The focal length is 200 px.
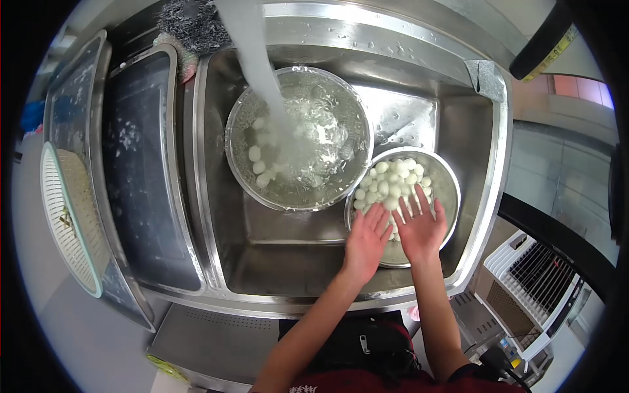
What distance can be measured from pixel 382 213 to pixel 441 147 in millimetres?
261

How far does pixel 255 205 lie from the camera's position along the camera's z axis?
1.470 ft

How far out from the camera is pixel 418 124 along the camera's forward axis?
44.8 centimetres

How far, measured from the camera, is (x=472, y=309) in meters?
1.15

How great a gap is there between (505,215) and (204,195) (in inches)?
24.71

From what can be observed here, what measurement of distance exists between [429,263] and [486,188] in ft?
0.68

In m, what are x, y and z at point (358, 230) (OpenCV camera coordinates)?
(0.060, 0.053, 0.299)

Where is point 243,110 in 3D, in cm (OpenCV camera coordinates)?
(-13.8, -15.6, 32.8)

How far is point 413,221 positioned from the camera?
1.116ft

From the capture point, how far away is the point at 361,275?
0.934ft

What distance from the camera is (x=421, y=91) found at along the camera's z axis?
40.9cm

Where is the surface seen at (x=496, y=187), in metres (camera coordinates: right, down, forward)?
(0.374, -0.018, 0.300)

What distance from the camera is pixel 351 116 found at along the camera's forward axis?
0.34 m

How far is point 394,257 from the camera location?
1.479 ft

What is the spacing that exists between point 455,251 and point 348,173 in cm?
32.7

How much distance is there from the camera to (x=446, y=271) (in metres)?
0.39

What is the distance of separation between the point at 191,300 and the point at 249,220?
0.25m
